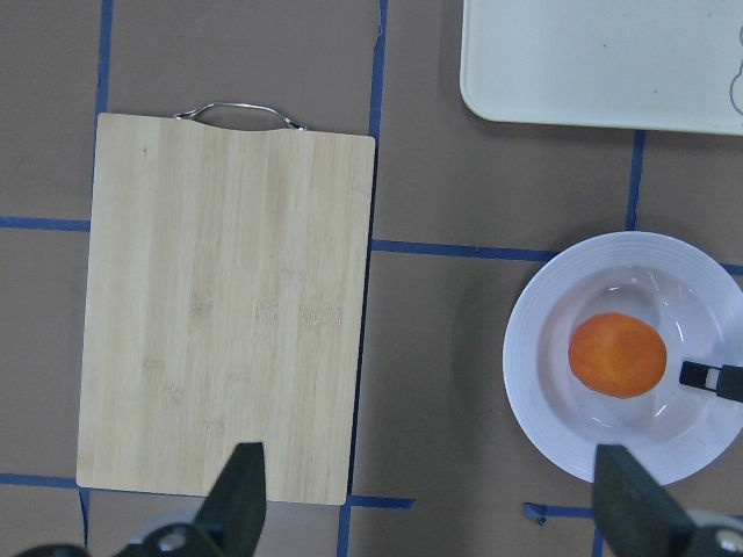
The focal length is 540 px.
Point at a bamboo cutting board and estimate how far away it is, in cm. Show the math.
Pixel: (230, 234)
Opposite edges: (87, 300), (360, 319)
Size in pixels = sqrt((360 - 87)^2 + (319 - 300)^2) = 274 px
Physical size: about 24.2 cm
Distance from the camera = focal length * physical size / size in pixels = 540 * 24.2 / 274 = 47.7 cm
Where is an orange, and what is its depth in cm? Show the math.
Pixel: (615, 353)
Opposite edges: (617, 313), (617, 397)
Size in pixels = 397 - 313 = 84 px
Physical size: about 7.2 cm
Distance from the camera = focal length * physical size / size in pixels = 540 * 7.2 / 84 = 46.3 cm
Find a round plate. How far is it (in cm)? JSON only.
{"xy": [643, 275], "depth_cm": 47.1}
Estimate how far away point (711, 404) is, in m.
0.485
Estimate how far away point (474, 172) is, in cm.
48.6
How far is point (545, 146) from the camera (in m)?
0.487
